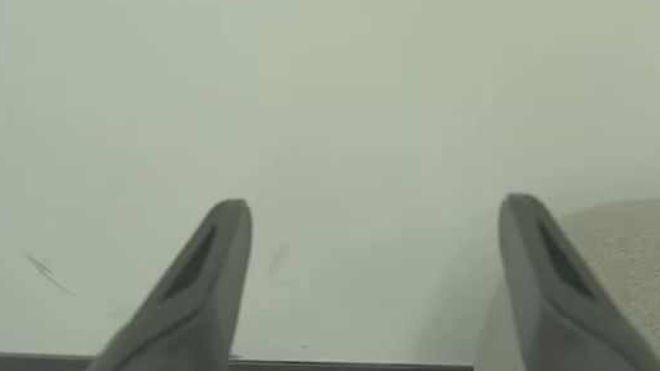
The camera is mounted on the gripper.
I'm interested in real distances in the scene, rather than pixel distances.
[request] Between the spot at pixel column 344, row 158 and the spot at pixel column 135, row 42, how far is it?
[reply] 7.9 inches
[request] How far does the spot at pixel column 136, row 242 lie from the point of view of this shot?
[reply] 24.9 inches
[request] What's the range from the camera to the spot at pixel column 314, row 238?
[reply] 23.9 inches
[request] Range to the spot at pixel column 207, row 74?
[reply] 20.9 inches
